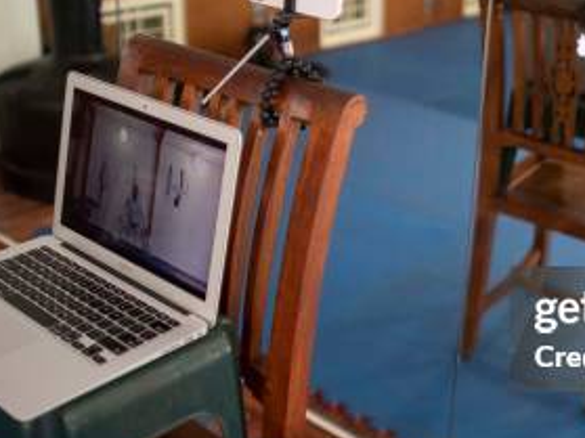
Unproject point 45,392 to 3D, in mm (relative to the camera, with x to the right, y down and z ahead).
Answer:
(-257, 182, 937)

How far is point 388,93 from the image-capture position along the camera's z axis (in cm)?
272

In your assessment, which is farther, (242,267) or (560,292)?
(560,292)

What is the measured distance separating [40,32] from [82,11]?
37 cm

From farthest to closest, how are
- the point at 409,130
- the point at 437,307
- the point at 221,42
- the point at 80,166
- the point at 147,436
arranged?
the point at 409,130, the point at 437,307, the point at 221,42, the point at 80,166, the point at 147,436

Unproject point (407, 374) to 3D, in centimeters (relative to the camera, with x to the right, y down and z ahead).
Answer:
(29, 38, 209)

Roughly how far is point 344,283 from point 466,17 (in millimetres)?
830

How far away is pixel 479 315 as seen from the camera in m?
2.16

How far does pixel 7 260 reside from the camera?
3.97 feet

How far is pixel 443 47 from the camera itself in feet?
8.35

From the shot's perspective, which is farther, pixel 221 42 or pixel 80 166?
pixel 221 42

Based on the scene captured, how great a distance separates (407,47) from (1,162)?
1.46 meters

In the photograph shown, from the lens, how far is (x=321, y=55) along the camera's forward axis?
7.87 feet

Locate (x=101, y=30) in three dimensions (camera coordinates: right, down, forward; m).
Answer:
(-0.62, -0.62, 2.86)

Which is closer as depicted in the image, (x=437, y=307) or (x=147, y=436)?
(x=147, y=436)

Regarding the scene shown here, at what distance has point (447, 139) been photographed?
265 cm

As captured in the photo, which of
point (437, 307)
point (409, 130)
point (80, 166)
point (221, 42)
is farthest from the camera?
point (409, 130)

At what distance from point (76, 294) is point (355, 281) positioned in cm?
140

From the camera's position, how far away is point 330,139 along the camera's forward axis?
0.99m

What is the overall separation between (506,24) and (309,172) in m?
0.95

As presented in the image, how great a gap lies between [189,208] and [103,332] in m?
0.18

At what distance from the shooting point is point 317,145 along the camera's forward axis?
1.01 m

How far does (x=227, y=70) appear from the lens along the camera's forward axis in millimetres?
1162
